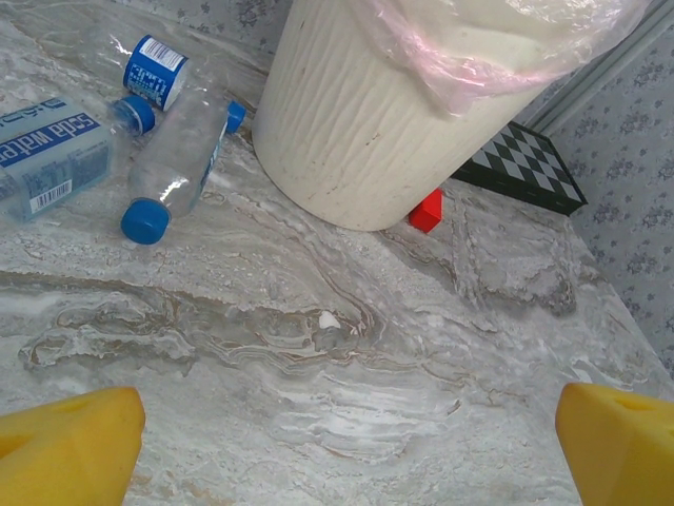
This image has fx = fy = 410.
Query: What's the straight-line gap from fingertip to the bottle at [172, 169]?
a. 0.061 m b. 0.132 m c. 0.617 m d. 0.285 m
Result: d
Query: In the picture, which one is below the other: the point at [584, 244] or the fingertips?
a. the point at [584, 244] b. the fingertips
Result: b
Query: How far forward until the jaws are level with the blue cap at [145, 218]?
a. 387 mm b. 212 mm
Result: b
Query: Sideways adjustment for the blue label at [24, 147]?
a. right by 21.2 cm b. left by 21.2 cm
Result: b
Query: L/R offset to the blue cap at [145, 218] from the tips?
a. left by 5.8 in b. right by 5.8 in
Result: a
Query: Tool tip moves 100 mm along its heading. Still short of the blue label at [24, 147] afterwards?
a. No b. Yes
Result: b
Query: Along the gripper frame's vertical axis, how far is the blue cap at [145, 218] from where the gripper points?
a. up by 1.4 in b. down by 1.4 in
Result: b
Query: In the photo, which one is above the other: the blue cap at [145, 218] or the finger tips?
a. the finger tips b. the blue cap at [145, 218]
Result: b
